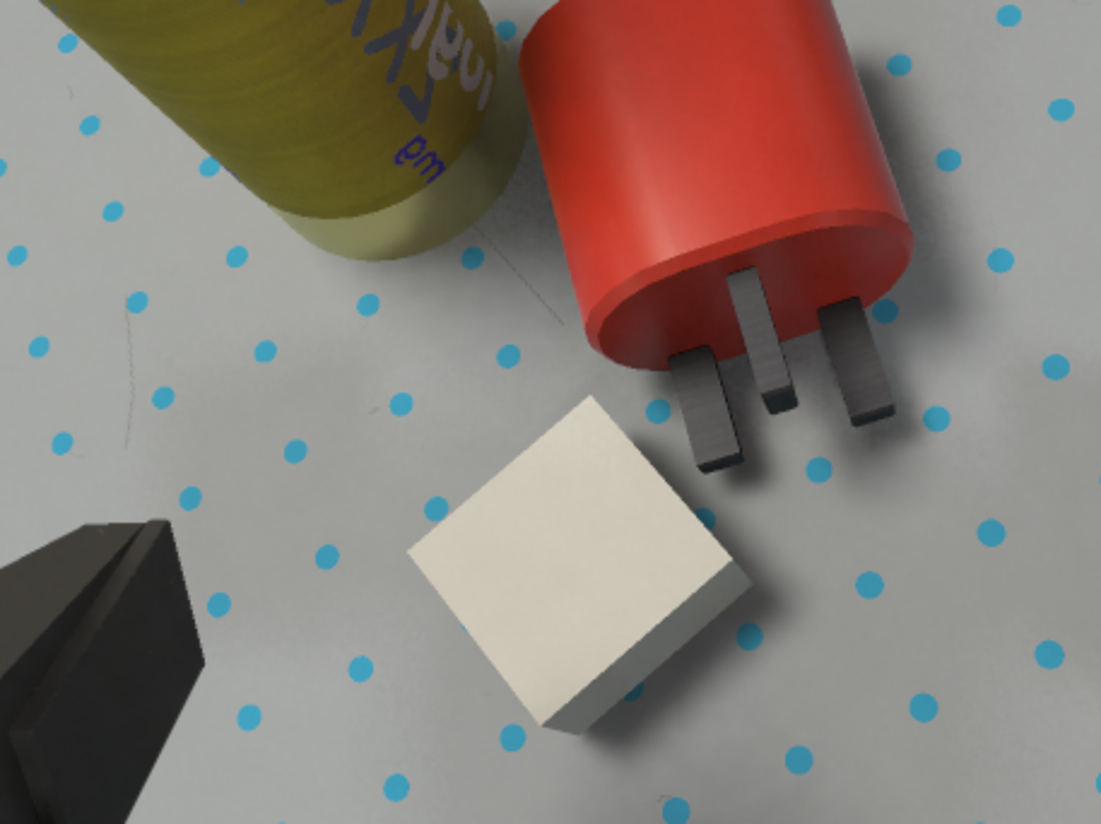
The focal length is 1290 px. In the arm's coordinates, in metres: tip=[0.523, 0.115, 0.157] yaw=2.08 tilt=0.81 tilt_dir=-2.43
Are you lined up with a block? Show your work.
Block: pixel (579, 569)
Spot straight below the gripper: (782, 671)
Gap right in the image ≈ -0.024 m
Gap up in the image ≈ 0.013 m
Image right, in the arm's axes = (cos(yaw), sin(yaw)) = (cos(2.08), sin(2.08)) = (-0.487, 0.873)
Image up, in the arm's axes = (-sin(yaw), cos(yaw)) = (-0.873, -0.487)
Move = gap right × image right + gap up × image up = -0.024 × (-0.487, 0.873) + 0.013 × (-0.873, -0.487) = (0.000, -0.027) m
Target = tip + move = (0.523, 0.115) + (0.000, -0.027) = (0.523, 0.088) m
Length of the move = √(0.000² + (-0.027)²) = 0.027 m
Lined up (within 0.02 m)? 0.027 ≥ 0.02, so no
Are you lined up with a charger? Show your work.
Charger: pixel (716, 177)
Spot straight below the gripper: (782, 671)
Gap right in the image ≈ -0.001 m
Gap up in the image ≈ 0.058 m
Image right, in the arm's axes = (cos(yaw), sin(yaw)) = (cos(2.08), sin(2.08)) = (-0.487, 0.873)
Image up, in the arm's axes = (-sin(yaw), cos(yaw)) = (-0.873, -0.487)
Move = gap right × image right + gap up × image up = -0.001 × (-0.487, 0.873) + 0.058 × (-0.873, -0.487) = (-0.050, -0.029) m
Target = tip + move = (0.523, 0.115) + (-0.050, -0.029) = (0.473, 0.086) m
Length of the move = √((-0.050)² + (-0.029)²) = 0.058 m
Lined up (within 0.02 m)? 0.058 ≥ 0.02, so no
